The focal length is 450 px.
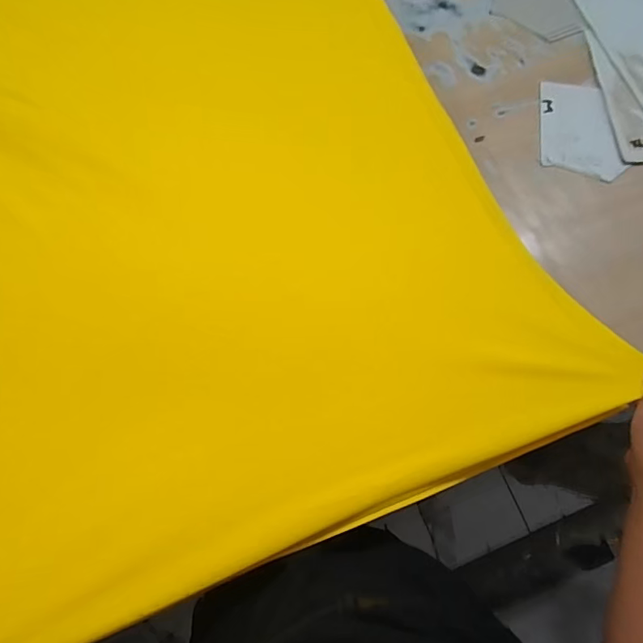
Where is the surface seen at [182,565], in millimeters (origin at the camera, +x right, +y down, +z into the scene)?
(-179, 315, 555)

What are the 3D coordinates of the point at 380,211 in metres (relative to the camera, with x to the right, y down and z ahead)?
(0.093, -0.166, 0.699)

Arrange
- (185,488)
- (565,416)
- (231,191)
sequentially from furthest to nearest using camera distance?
(231,191)
(185,488)
(565,416)

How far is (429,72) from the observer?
2.881ft

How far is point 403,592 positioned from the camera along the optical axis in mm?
428

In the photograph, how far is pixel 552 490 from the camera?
4.449ft

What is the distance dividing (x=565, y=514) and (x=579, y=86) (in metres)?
1.184

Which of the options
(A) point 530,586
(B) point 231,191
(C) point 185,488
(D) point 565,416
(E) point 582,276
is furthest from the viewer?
(A) point 530,586

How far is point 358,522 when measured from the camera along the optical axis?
505mm

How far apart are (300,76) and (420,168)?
0.772 ft

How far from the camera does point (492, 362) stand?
0.623m

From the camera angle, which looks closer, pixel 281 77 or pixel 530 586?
pixel 281 77

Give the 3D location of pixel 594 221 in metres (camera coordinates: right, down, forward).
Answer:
(0.479, -0.173, 0.780)

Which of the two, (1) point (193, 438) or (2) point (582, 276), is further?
(2) point (582, 276)

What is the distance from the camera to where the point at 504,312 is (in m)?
0.614

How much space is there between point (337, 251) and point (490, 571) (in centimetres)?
112.1

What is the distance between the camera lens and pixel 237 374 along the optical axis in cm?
69.2

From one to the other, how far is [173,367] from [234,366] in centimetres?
9.2

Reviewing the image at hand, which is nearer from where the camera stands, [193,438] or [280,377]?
[193,438]

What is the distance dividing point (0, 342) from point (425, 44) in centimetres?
88.2

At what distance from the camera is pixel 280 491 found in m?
0.659

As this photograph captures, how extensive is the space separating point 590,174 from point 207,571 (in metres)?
0.910

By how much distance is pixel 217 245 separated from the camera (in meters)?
0.678
